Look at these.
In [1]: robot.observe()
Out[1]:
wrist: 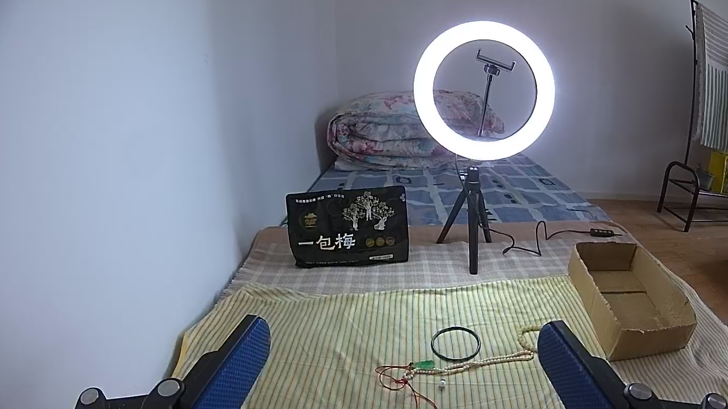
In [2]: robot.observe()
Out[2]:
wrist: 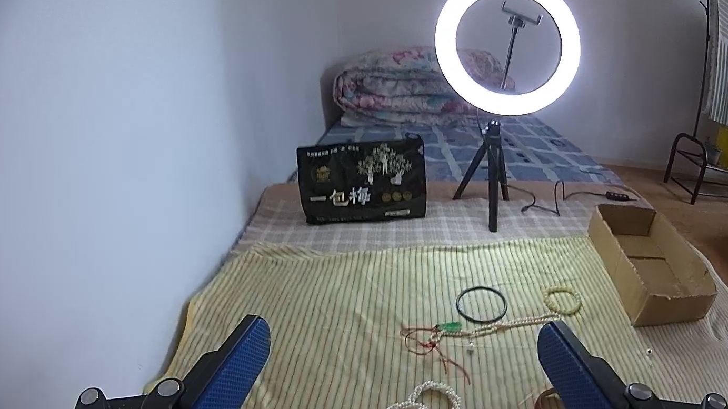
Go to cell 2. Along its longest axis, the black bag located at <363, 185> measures 237 mm.
